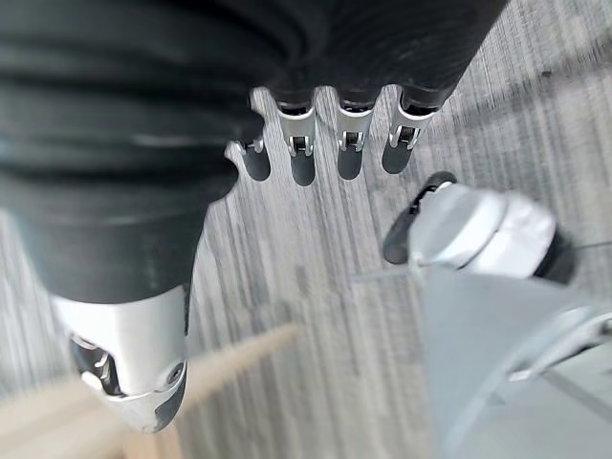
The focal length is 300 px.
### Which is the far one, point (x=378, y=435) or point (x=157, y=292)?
Point (x=378, y=435).

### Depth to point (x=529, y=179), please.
20 inches.

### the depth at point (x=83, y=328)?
2 inches.

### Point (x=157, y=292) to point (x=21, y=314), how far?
52 inches.

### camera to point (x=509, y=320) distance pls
7 inches.

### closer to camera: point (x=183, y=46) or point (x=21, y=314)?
Point (x=183, y=46).

